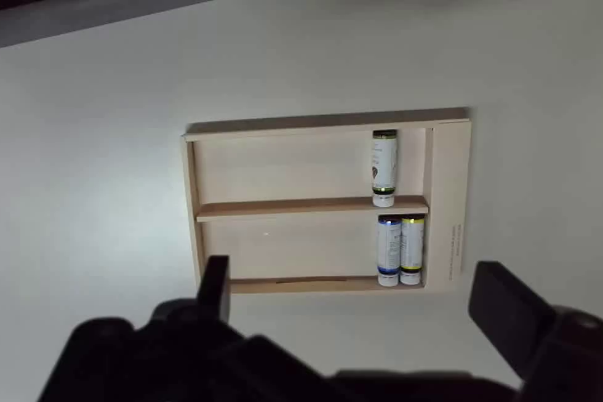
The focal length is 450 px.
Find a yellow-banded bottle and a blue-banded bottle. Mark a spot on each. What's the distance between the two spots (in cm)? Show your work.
Yellow-banded bottle: at (413, 244), depth ≈ 47.8 cm
Blue-banded bottle: at (389, 246), depth ≈ 48.1 cm
Difference in the image plane ≈ 2.5 cm
Depth difference = 48.1 − 47.8 = 0.3 cm
Straight-line distance = √(difference in the image plane² + depth difference²) = √(2.5² + 0.3²) = 2.5 cm
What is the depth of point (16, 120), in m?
0.469
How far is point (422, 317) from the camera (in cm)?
53.5
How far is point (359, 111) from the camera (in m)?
0.461
